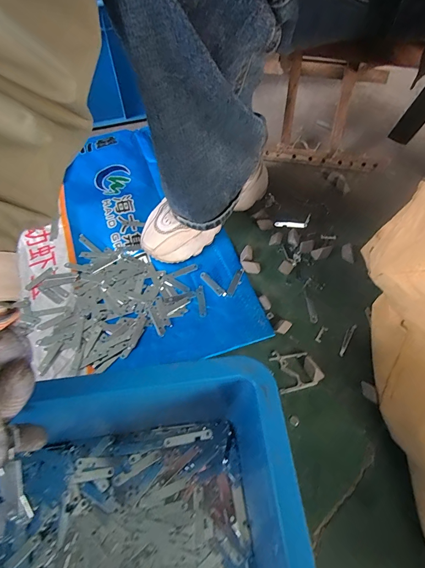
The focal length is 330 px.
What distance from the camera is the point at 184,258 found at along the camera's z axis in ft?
1.735

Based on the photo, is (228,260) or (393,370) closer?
(393,370)

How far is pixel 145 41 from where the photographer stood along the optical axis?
22.5 cm

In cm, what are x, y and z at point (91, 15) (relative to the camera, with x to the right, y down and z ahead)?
(-7.6, -16.9, 20.7)

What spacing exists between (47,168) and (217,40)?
14.7cm

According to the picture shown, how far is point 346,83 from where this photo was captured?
0.593 m

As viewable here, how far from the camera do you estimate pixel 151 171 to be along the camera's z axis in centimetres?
63.3

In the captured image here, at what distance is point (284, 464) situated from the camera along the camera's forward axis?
0.210m

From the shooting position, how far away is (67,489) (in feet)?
1.144

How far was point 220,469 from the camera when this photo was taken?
356 millimetres

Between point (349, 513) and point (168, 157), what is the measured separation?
17.35 inches

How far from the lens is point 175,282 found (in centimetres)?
51.6

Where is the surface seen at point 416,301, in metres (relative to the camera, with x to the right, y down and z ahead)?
(0.213, 0.018, 0.343)

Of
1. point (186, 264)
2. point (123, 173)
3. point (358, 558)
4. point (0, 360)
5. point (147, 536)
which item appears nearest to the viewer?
point (0, 360)

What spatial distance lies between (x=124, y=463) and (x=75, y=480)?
5.4 centimetres

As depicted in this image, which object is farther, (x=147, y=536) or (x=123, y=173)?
(x=123, y=173)

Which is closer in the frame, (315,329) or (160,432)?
(160,432)

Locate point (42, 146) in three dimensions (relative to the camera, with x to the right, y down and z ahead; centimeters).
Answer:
(-11.4, -9.2, 22.0)

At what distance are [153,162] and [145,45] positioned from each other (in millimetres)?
431

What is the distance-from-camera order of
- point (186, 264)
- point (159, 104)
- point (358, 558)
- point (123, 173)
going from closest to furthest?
point (159, 104) < point (358, 558) < point (186, 264) < point (123, 173)

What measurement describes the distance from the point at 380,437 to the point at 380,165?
0.490 m

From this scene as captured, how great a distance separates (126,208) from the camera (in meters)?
0.581

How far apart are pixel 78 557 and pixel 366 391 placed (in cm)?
37.2
